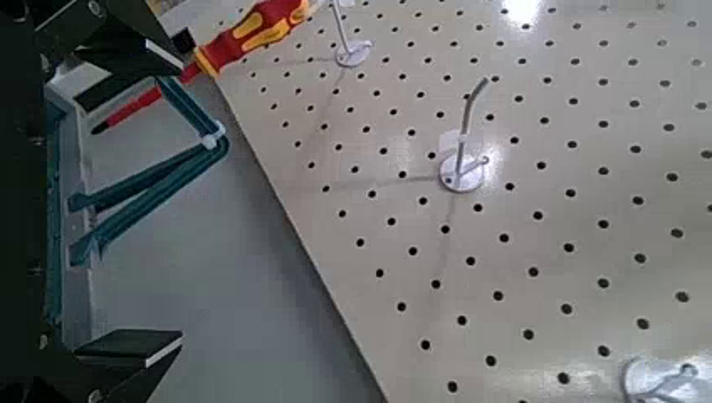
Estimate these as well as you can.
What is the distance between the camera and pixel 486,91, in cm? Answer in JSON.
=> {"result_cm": 31.0}
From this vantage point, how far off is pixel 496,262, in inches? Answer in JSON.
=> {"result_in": 9.8}
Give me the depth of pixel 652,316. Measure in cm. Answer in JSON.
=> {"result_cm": 21.6}
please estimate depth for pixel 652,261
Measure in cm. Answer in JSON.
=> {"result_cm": 22.8}
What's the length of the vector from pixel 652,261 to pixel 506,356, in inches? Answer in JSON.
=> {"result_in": 4.4}
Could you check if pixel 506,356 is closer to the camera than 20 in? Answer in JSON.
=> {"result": true}
